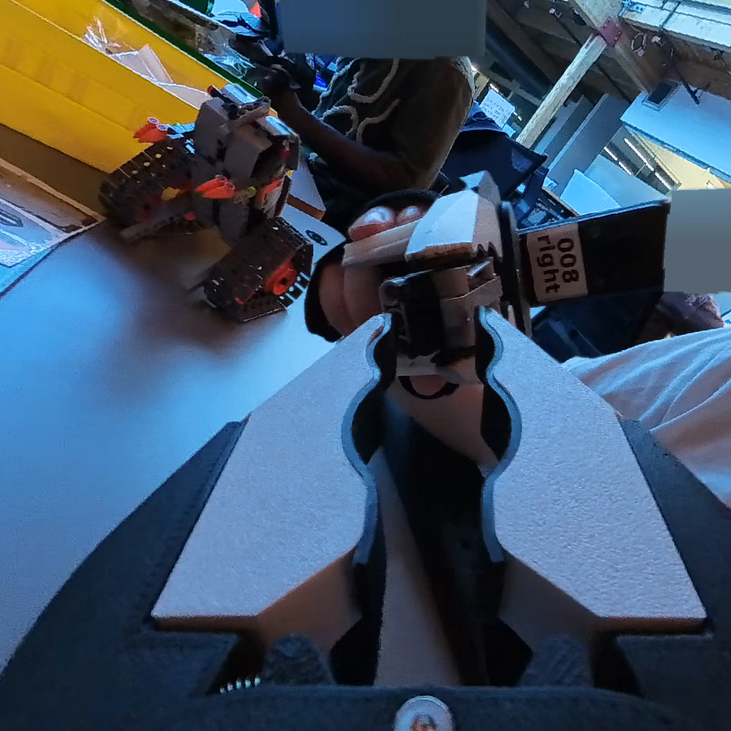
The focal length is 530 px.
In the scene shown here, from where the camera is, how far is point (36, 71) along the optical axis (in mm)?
481

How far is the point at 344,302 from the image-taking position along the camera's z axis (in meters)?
0.256

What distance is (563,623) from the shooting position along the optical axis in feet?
0.204

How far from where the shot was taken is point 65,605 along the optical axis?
7.2 centimetres

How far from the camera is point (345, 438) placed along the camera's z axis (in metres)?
0.092

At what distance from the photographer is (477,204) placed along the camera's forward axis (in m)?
0.182

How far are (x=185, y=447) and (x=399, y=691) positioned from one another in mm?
302

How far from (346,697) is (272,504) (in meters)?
0.033

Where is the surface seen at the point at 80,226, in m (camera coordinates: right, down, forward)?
(-0.217, -0.109, 0.452)

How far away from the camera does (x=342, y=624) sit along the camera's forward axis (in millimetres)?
75

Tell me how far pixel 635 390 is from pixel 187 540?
1.393ft

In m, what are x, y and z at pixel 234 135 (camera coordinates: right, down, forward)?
(-0.091, -0.169, 0.407)

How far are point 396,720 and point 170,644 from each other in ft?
0.095

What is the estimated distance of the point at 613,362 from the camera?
0.453 meters

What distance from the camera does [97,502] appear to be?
27.9 cm

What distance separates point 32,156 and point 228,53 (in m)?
0.484

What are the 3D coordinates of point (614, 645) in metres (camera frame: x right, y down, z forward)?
(0.029, 0.033, 0.058)
